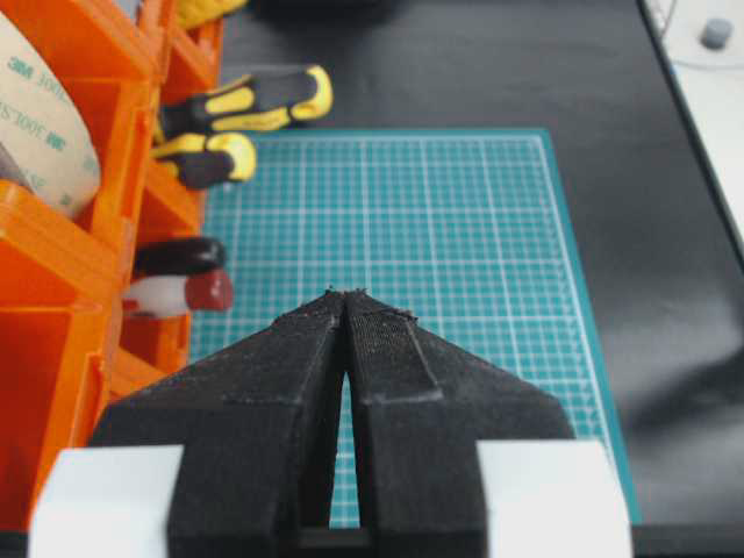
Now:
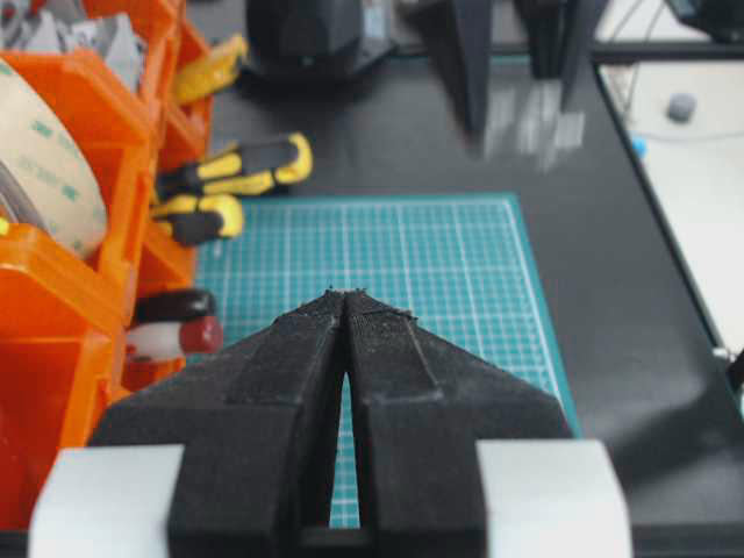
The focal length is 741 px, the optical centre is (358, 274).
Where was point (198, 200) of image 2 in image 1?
[206, 139]
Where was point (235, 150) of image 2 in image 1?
[247, 83]
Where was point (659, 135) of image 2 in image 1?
[694, 62]
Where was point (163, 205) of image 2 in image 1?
[168, 143]
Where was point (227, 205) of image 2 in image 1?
[238, 145]
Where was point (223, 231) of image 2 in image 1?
[234, 175]
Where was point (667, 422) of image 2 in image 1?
[702, 378]
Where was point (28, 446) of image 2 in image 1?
[18, 422]
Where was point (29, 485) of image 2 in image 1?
[20, 466]
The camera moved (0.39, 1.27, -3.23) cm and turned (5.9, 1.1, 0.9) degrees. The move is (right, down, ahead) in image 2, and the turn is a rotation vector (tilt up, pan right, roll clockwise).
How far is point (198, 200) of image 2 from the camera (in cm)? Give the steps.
In image 1: (206, 139)
Lens distortion: small
Corrected for the turn = (206, 139) rotated by (-5.9, -1.1, -0.9) degrees = (192, 219)
Disparity in y = 219 − 200 = 19 px
Pixels from centre = 219 − 274 = -55 px
Depth = (focal length × move down − pixels from centre × move ahead) / disparity = (741 × 1.27 − (-55) × (-3.23)) / 19 = (941.07 − 177.65) / 19 = 763.42 / 19 = 40.2 cm
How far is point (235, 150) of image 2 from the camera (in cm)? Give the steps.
In image 1: (247, 83)
Lens distortion: small
Corrected for the turn = (247, 83) rotated by (-5.9, -1.1, -0.9) degrees = (233, 164)
Disparity in y = 164 − 150 = 14 px
Pixels from centre = 164 − 274 = -110 px
Depth = (focal length × move down − pixels from centre × move ahead) / disparity = (741 × 1.27 − (-110) × (-3.23)) / 14 = (941.07 − 355.3) / 14 = 585.77 / 14 = 41.8 cm
